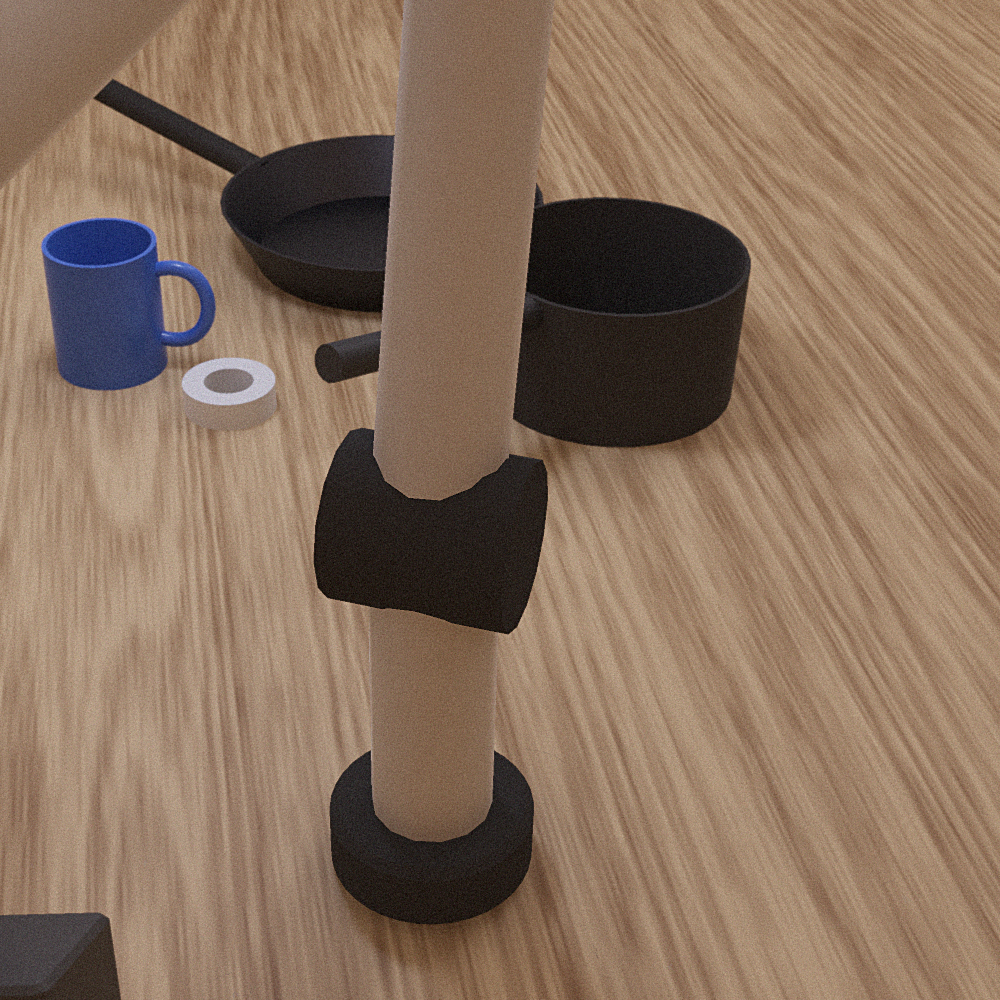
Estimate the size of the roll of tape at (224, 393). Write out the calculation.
Real size ≈ 5.8 cm
Edges: (183, 398), (275, 389)
Size in the image = sqrt((275 - 183)^2 + (398 - 389)^2) = 92 px
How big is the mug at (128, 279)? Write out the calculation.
Real size ≈ 10.9 cm
Edges: (120, 219), (143, 383)
Size in the image = sqrt((143 - 120)^2 + (383 - 219)^2) = 166 px
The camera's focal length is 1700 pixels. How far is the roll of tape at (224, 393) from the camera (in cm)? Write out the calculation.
Distance = focal length * real size / size in the image = 1700 * 5.8 / 92 = 107.2 cm
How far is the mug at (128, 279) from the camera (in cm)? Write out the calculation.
Distance = focal length * real size / size in the image = 1700 * 10.9 / 166 = 111.6 cm
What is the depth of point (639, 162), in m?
1.443
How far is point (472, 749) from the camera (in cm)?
71.9
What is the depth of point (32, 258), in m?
1.265
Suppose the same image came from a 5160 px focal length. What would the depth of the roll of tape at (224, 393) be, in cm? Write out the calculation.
Distance = focal length * real size / size in the image = 5160 * 5.8 / 92 = 325.3 cm
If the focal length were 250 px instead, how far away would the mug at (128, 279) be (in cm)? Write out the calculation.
Distance = focal length * real size / size in the image = 250 * 10.9 / 166 = 16.4 cm
